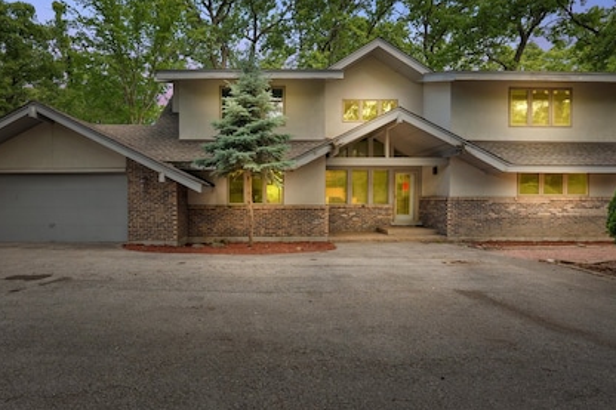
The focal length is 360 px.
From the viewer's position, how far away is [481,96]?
15.7 m

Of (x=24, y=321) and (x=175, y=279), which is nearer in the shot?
(x=24, y=321)

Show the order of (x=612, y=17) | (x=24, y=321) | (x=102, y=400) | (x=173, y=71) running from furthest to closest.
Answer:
(x=612, y=17) > (x=173, y=71) > (x=24, y=321) > (x=102, y=400)

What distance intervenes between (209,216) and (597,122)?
53.0ft

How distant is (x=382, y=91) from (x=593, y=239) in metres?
9.62

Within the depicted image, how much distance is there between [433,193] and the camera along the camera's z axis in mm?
15367

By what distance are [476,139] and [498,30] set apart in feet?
30.5

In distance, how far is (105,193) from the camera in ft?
37.4

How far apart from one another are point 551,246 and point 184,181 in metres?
12.5

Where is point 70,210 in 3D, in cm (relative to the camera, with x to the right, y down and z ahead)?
(-802, 20, 1129)

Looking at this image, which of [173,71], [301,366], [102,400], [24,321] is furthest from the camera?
[173,71]

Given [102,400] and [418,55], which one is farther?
[418,55]

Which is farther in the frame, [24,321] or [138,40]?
[138,40]

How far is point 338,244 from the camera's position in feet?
41.5

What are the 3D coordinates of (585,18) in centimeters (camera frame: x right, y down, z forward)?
(1295, -884, 1912)

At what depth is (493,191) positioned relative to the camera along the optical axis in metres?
14.7

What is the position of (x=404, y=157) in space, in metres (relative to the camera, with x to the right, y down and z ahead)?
(3.64, -1.84, 14.74)

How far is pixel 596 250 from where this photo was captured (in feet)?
40.8

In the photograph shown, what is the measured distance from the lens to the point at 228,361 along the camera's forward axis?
3.52 meters

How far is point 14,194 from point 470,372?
1380cm

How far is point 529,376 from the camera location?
3.63 meters

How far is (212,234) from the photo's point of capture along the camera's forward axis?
1285 centimetres

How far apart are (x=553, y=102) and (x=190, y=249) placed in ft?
51.2
